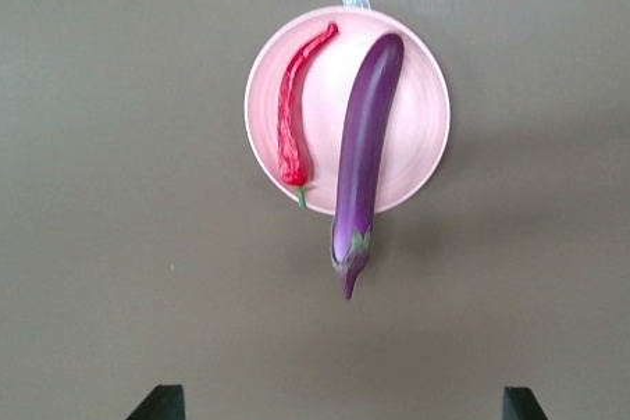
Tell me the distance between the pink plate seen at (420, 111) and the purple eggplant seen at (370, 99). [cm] 5.7 centimetres
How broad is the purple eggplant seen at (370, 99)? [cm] 3.6 centimetres
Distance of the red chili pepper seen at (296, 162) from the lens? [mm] 526 millimetres
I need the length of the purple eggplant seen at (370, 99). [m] 0.232 metres
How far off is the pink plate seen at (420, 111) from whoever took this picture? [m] 0.519 metres
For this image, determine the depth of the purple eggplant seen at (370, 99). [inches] 19.2 inches
